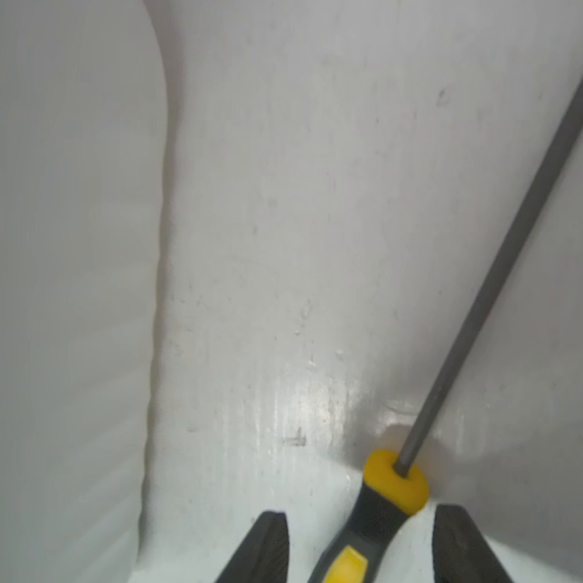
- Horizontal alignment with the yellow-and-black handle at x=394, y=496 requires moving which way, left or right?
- Right.
